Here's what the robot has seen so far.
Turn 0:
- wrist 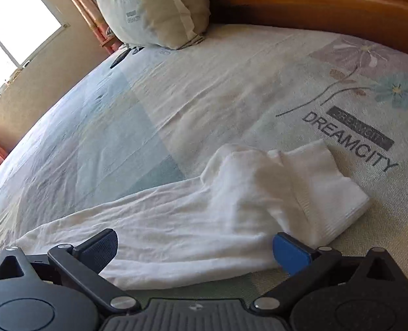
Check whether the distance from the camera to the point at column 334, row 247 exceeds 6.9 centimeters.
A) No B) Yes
B
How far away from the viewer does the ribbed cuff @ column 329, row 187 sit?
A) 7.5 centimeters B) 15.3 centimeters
B
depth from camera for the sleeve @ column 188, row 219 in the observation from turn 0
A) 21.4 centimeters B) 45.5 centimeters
A
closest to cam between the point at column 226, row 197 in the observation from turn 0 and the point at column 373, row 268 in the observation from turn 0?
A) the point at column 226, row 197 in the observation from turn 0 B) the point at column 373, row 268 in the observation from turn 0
B
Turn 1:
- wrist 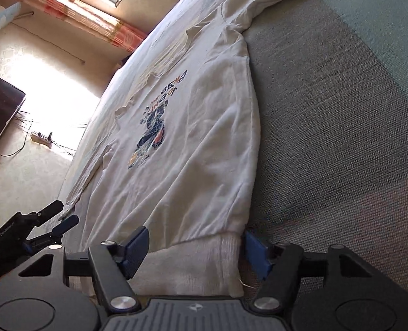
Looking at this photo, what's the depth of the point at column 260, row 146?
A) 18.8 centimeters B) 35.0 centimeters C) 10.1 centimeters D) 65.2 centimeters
A
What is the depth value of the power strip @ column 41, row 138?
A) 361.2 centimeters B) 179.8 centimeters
B
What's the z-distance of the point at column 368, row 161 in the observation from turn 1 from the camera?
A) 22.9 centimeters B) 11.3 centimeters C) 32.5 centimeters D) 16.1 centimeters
B
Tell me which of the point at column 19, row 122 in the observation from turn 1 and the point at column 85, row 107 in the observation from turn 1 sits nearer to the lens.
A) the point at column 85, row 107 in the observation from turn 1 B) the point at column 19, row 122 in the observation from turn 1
B
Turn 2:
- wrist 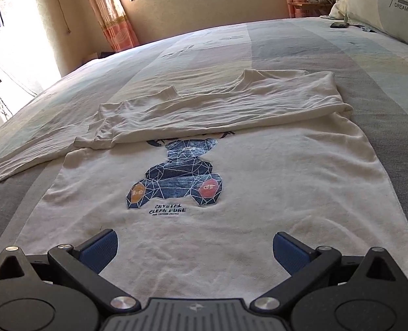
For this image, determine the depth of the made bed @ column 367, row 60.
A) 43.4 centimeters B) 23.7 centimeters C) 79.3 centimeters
A
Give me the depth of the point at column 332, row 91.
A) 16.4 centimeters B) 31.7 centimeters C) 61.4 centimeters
B
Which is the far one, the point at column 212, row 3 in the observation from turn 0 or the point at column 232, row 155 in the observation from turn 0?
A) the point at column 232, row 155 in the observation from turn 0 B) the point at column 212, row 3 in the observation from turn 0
B
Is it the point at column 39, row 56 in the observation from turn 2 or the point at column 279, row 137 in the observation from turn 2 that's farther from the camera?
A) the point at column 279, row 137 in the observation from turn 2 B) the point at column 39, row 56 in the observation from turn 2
B
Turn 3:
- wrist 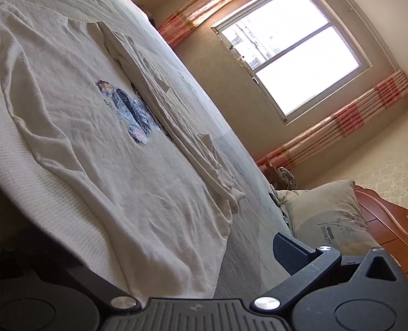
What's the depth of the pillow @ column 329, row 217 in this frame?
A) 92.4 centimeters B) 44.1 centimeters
A
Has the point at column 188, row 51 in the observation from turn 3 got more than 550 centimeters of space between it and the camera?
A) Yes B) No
B
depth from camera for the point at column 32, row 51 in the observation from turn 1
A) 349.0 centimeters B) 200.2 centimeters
B
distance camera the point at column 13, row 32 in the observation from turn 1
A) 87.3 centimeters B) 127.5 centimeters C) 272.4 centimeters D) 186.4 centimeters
D
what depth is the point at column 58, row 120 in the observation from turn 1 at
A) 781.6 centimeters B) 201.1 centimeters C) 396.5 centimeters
B
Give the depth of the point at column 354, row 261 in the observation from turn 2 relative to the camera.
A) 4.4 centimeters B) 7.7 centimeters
B
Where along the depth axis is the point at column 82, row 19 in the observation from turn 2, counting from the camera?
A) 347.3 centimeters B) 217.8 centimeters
B
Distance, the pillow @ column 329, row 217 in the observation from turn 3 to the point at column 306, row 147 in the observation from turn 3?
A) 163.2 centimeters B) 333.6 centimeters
A
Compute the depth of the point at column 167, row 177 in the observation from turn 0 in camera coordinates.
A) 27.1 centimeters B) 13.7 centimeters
A
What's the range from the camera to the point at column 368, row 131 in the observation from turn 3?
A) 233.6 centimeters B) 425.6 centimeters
A
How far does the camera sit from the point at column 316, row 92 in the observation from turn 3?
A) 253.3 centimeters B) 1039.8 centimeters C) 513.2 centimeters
A
